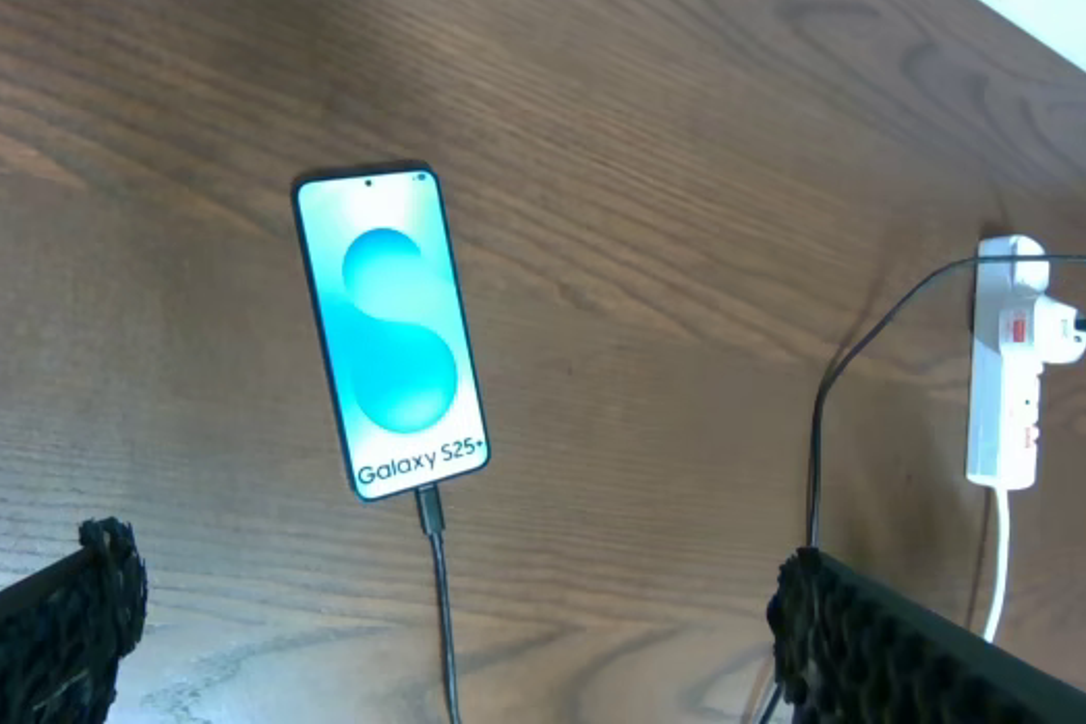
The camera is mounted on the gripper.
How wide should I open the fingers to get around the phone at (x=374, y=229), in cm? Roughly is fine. 7 centimetres.
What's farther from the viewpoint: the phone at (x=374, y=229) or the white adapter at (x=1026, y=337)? The white adapter.
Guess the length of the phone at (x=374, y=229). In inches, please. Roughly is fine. 6 inches.
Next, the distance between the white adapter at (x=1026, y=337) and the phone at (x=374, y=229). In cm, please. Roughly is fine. 51 centimetres.
